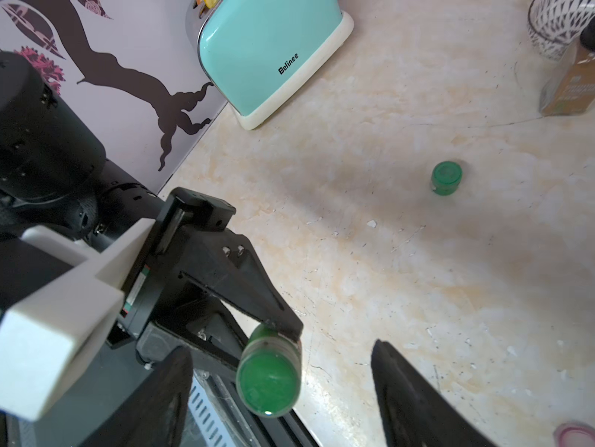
In the image from the wrist camera, what shift lines the gripper up on the lid at [267, 376]? Report lengths in millimeters. Reply in plain English.
Needs 7 mm to the left and 32 mm down to point at the lid at [267, 376].
What distance is the lid at [267, 376] from the camera at? Report lengths in millimeters. Answer in a sentence.
The camera is 122 mm from the lid at [267, 376].
